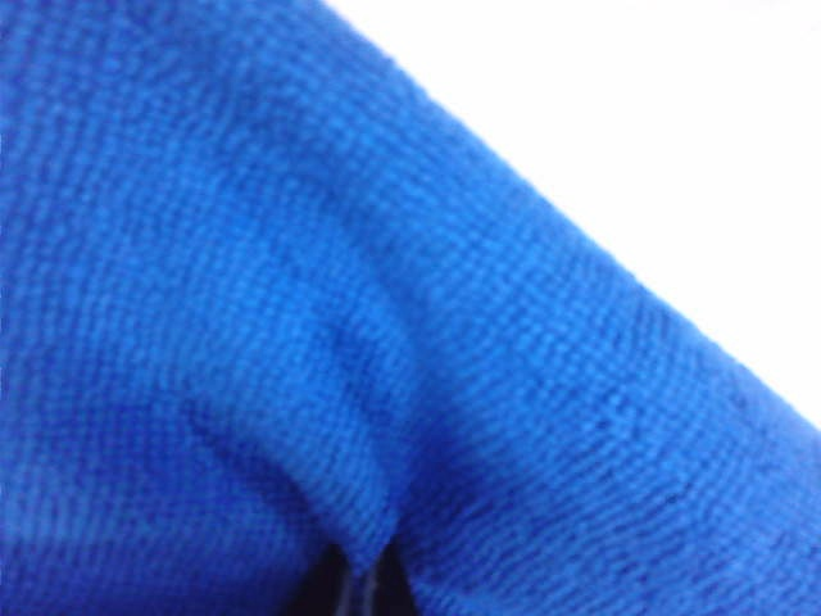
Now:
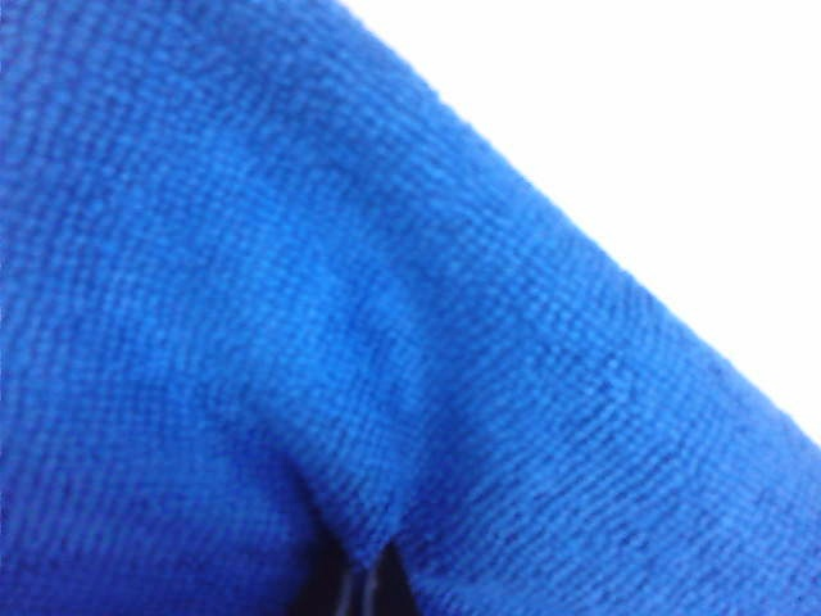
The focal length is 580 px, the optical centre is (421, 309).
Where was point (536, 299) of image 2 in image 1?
moved
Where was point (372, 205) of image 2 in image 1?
moved
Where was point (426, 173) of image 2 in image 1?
moved
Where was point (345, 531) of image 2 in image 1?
moved
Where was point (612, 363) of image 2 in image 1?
moved
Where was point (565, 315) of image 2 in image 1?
moved
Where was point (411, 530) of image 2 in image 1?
moved
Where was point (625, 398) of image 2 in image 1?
moved
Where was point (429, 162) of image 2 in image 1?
moved
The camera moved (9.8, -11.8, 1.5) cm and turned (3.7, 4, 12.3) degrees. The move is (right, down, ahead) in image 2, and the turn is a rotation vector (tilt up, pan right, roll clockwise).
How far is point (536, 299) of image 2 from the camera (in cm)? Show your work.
In image 1: it moved, so can't triangulate
Estimated depth ≈ 8.3 cm
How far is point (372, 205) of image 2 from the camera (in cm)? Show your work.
In image 1: it moved, so can't triangulate
Estimated depth ≈ 8.2 cm
